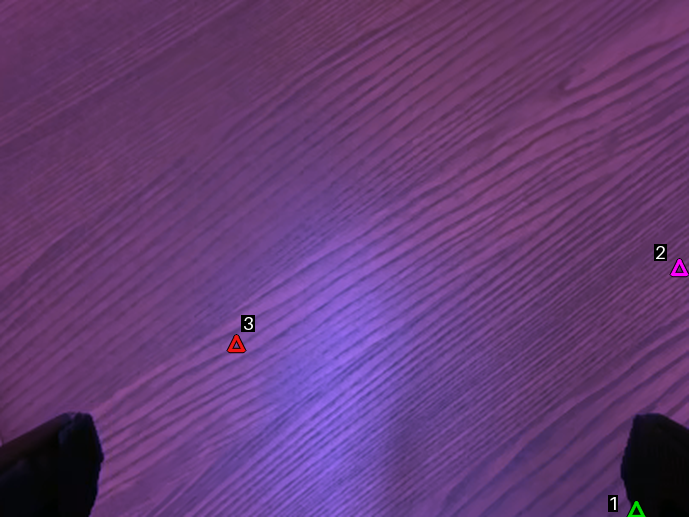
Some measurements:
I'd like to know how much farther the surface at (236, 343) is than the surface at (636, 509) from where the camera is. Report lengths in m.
Approximately 0.271 meters.
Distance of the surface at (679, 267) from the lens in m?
Approximately 0.338 meters.
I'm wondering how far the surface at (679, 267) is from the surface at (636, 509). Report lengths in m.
Approximately 0.295 meters.
